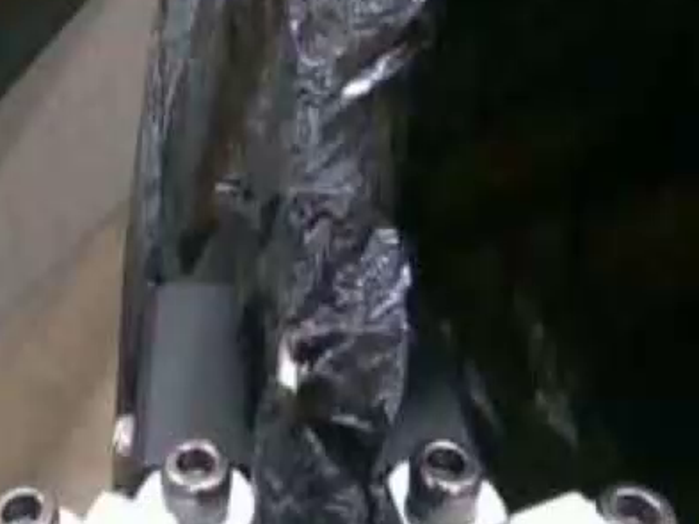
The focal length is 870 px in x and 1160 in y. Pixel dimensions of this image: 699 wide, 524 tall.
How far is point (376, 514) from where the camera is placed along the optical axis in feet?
0.32

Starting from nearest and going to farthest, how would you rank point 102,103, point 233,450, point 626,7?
point 233,450 < point 626,7 < point 102,103

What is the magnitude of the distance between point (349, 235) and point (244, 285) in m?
0.02

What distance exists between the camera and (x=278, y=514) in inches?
3.70

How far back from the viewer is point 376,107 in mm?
99

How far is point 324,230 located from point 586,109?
0.13 metres

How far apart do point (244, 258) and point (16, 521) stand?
0.125 ft

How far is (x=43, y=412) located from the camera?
57.8 cm

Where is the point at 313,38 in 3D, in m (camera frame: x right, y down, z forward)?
(-0.004, -0.019, 0.098)

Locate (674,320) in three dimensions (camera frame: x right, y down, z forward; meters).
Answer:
(0.080, 0.011, 0.237)

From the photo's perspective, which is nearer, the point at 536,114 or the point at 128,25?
the point at 536,114

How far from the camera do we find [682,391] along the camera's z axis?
0.24 metres

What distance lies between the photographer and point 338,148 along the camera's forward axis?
0.320 ft

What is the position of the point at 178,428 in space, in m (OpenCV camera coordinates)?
(-0.021, 0.016, 0.106)

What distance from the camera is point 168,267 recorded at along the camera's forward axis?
5.20 inches

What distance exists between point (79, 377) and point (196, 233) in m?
0.51

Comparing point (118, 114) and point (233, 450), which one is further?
point (118, 114)

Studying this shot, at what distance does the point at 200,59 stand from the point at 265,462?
0.06 metres

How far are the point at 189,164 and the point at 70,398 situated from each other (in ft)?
1.64

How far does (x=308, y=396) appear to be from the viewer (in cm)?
9.5

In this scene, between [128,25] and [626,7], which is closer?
[626,7]

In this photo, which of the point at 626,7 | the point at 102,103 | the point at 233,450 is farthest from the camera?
the point at 102,103

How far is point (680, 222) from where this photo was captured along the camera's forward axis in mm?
231
